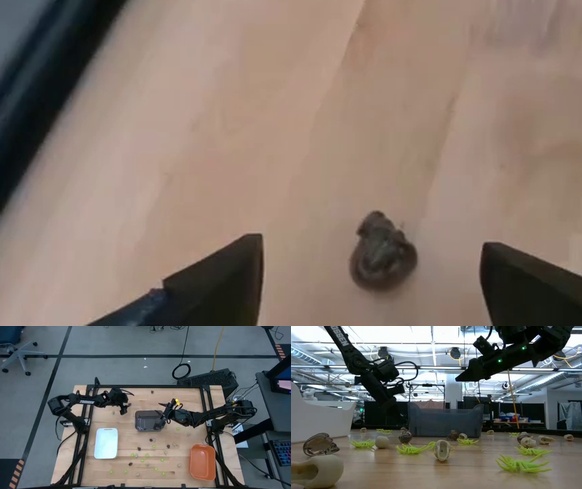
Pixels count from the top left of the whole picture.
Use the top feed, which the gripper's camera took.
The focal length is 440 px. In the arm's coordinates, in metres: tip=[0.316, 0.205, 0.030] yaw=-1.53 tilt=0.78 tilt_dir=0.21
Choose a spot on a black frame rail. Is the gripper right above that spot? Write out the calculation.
Black frame rail: pixel (20, 140)
Where the gripper would land: (384, 288)
Error right in the image ≈ -0.148 m
Error up in the image ≈ 0.065 m
Image right, in the arm's axes = (cos(yaw), sin(yaw)) = (cos(-1.53), sin(-1.53)) = (0.041, -0.999)
Image up, in the arm's axes = (-sin(yaw), cos(yaw)) = (0.999, 0.041)
Move = error right × image right + error up × image up = -0.148 × (0.041, -0.999) + 0.065 × (0.999, 0.041) = (0.059, 0.151) m
Target = tip + move = (0.316, 0.205) + (0.059, 0.151) = (0.375, 0.356) m
Length of the move = √(0.059² + 0.151²) = 0.162 m
Lined up (within 0.02 m)? 0.162 ≥ 0.02, so no
